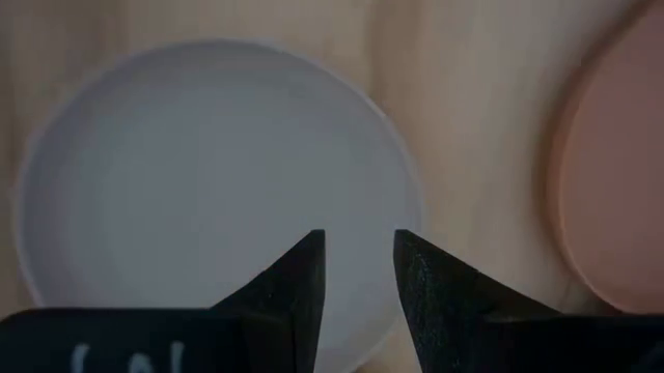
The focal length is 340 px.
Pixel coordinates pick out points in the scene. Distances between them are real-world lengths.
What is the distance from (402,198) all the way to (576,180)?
0.10m

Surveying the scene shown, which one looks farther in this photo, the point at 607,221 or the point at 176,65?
the point at 607,221

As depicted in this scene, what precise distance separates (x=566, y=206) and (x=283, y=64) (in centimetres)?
16.6

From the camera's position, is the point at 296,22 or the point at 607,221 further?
the point at 607,221

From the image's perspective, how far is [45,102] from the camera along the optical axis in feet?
0.46

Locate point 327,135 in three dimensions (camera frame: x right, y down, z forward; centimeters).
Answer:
(-0.3, -2.5, 15.6)

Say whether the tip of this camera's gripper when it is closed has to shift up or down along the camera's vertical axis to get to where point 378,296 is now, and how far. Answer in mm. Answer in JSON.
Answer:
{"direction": "down", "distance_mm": 38}

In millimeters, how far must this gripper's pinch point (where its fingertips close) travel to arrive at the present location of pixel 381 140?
67

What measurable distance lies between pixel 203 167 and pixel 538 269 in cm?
18.8

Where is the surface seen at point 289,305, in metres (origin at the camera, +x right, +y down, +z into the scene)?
(-0.008, 0.021, 0.061)

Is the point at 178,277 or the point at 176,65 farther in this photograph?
the point at 178,277

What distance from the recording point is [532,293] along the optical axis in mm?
192

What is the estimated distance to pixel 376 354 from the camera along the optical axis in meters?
0.19

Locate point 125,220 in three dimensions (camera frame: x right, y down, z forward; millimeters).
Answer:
(-97, 14, 154)

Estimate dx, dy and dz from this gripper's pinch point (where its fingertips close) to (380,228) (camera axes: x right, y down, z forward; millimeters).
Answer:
(13, 1, 61)

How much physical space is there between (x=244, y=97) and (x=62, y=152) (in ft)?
0.27

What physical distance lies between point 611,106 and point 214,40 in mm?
195

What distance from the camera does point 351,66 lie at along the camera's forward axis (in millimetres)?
150

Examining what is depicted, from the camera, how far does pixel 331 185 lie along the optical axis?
0.533 ft

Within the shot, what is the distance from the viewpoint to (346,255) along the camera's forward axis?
0.17 m

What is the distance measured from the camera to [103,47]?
13.7 centimetres

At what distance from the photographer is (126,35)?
137 millimetres

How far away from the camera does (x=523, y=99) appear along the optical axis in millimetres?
164

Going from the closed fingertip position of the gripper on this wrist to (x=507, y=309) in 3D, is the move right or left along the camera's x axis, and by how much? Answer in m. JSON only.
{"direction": "right", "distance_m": 0.021}

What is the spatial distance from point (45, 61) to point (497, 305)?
181 millimetres
